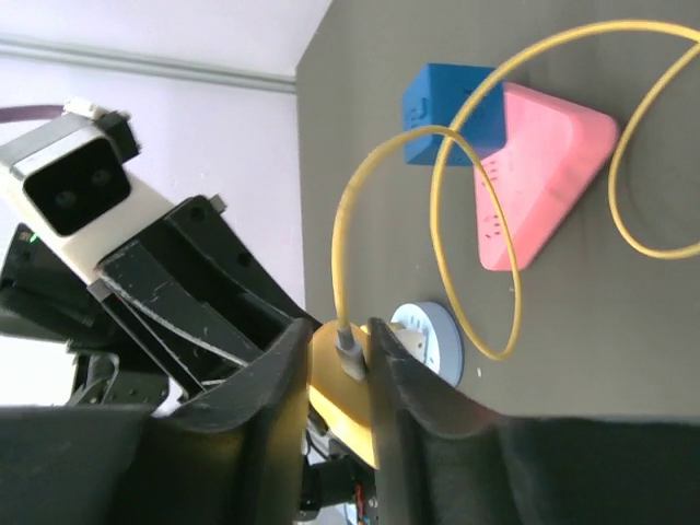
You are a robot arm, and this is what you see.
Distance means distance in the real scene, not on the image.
| est. distance point 566,501 to point 288,281 | 94.8 cm |
| depth at point 392,37 | 53.6 cm |
| farther item, point 607,18 vs point 288,281 | point 288,281 |
| camera distance point 167,58 minus point 566,501 | 84.2 cm |
| line length point 247,241 to point 167,58 | 40.7 cm |
